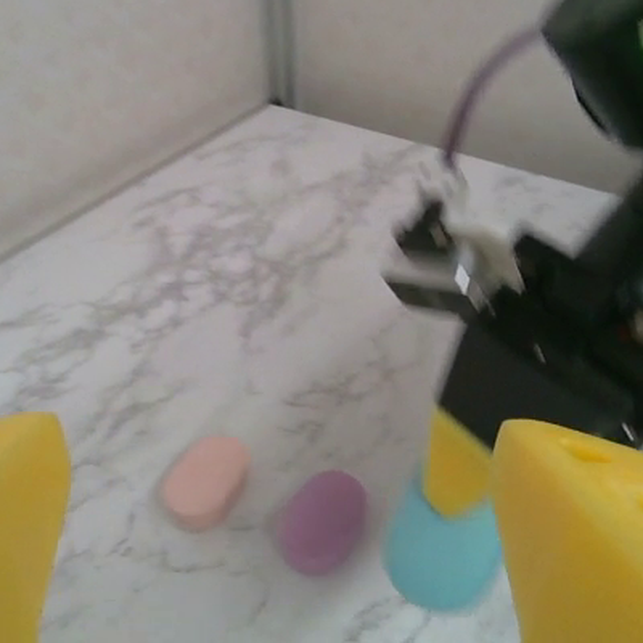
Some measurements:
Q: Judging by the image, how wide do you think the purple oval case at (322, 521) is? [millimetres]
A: 44 millimeters.
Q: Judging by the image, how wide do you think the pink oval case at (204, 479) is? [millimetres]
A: 60 millimeters.
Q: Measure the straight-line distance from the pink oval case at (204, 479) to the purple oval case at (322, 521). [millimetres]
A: 75 millimeters.
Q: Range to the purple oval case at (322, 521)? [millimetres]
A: 351 millimeters.
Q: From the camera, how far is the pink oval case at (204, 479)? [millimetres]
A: 376 millimeters.
